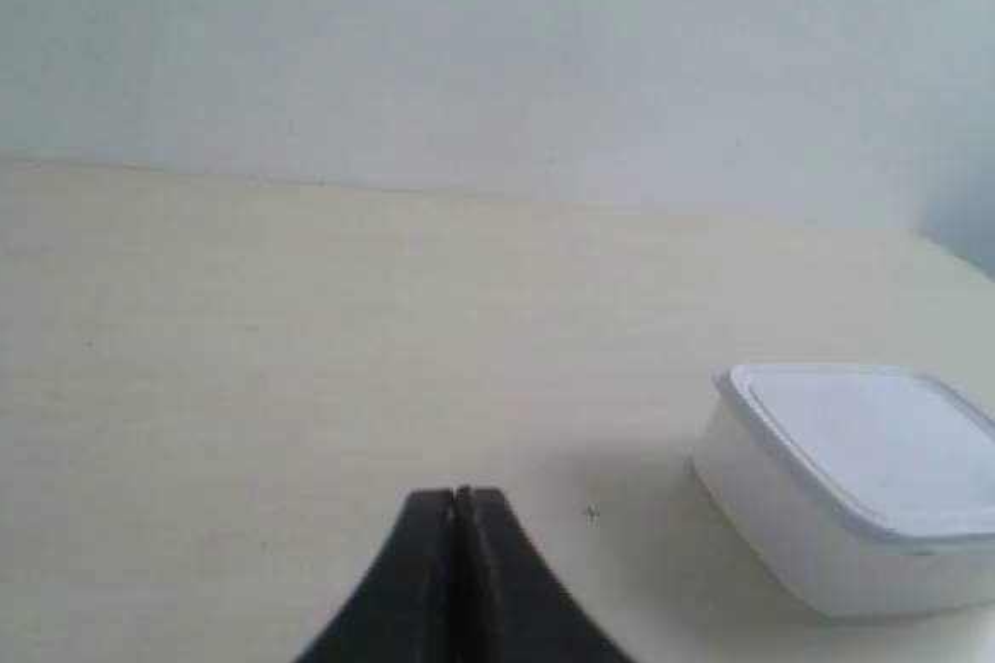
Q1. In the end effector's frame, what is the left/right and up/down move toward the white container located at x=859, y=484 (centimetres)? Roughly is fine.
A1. 20 cm right, then 14 cm down.

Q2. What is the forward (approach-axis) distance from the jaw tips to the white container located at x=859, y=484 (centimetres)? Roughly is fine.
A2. ~25 cm.

